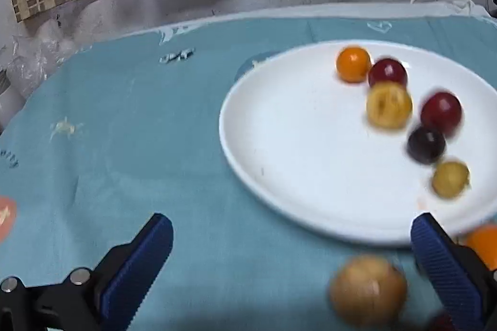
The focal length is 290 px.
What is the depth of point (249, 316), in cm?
13.7
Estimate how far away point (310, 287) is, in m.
0.15
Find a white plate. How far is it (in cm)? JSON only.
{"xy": [297, 139], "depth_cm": 24.2}
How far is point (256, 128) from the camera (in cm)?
24.7
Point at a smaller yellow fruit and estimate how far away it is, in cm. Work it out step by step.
Location: (388, 105)
Edges: (389, 81), (389, 129)
Apparent size = 129 - 81 = 48 px
True size ≈ 4.1 cm
Depth = focal length * true size / apparent size = 290 * 4.1 / 48 = 24.8 cm
